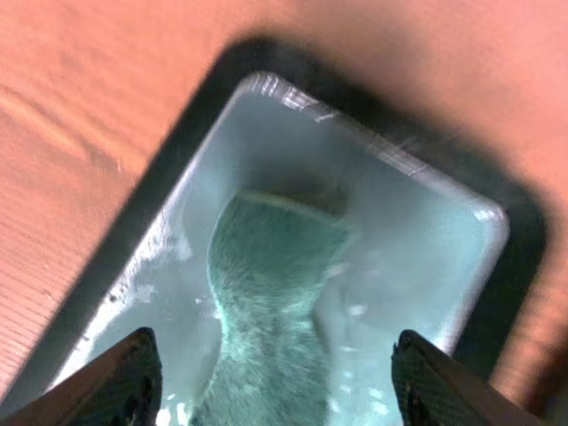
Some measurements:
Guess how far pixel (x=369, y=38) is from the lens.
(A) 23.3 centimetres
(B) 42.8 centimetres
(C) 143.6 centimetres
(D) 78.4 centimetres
A
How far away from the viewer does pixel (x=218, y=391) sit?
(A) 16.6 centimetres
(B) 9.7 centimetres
A
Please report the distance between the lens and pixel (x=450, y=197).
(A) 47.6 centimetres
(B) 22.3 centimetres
B
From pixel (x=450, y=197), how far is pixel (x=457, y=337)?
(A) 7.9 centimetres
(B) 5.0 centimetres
A
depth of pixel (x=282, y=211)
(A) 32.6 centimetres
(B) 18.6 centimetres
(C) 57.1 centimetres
B
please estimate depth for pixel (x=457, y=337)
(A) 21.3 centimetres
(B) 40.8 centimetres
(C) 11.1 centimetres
A
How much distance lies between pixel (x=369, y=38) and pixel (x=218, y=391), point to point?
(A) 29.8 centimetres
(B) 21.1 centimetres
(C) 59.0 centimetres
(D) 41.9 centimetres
B
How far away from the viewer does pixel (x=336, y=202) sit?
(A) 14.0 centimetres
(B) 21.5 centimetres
B
